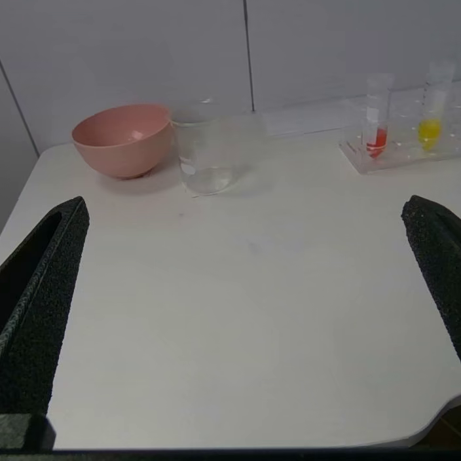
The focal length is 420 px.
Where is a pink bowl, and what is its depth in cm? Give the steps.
Position in the image: (131, 148)
Opposite edges: (80, 153), (172, 130)
Apparent size = √((172 - 80)² + (153 - 130)²) = 95 px
Physical size ≈ 12.9 cm
Distance from the camera = focal length · physical size / apparent size = 420 · 12.9 / 95 = 57.0 cm
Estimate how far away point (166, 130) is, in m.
0.583
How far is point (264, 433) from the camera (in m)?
0.313
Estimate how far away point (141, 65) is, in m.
0.699
